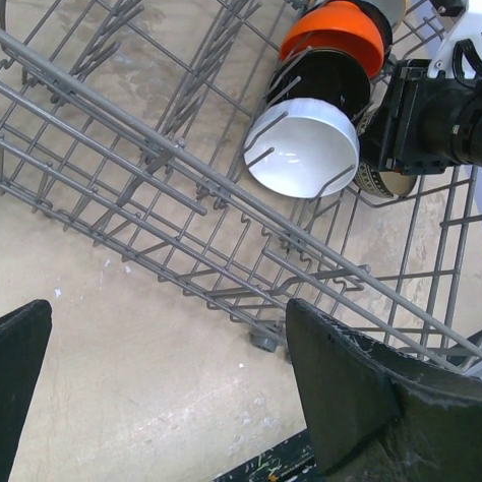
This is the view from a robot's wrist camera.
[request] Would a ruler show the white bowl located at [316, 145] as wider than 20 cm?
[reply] Nope.
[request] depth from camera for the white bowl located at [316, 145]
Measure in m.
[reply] 0.413
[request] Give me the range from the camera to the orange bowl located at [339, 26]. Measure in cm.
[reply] 40.7
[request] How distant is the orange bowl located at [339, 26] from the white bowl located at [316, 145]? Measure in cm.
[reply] 12.5
